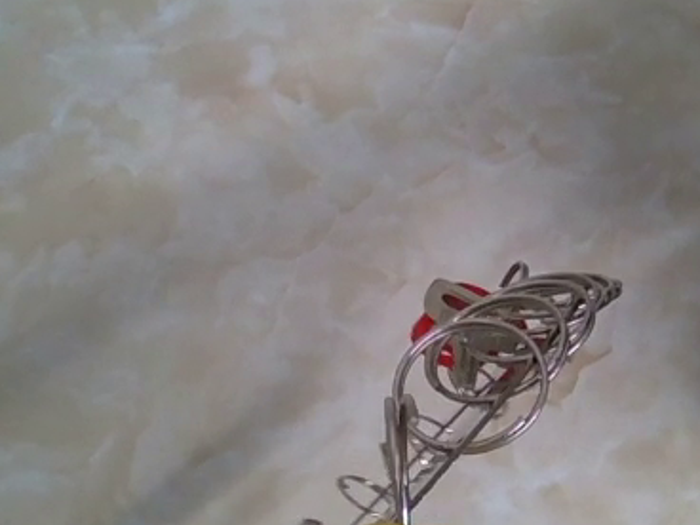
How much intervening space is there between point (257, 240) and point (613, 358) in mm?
166

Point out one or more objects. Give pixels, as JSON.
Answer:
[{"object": "keyring", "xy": [480, 387]}, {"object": "red tag", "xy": [423, 328]}]

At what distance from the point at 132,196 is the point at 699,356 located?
0.870 feet

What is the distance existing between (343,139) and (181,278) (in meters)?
0.101

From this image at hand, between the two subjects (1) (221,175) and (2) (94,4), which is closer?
(1) (221,175)

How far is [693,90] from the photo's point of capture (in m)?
0.380

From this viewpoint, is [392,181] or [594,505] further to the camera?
[392,181]

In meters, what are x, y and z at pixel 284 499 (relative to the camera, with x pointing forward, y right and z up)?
(0.294, -0.026, -0.094)

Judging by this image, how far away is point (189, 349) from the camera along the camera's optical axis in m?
0.320

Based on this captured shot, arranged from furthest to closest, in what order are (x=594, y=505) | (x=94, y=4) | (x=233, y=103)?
(x=94, y=4) > (x=233, y=103) > (x=594, y=505)

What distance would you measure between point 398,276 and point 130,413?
0.127m

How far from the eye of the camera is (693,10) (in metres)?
0.402

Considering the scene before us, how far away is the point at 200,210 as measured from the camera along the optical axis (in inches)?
13.70

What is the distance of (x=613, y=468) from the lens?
0.299 metres

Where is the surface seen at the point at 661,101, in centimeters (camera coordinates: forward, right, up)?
(37.6, 16.0, 8.3)

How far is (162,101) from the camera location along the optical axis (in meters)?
0.372

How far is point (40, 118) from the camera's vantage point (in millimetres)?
368

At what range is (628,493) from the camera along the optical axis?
0.294m
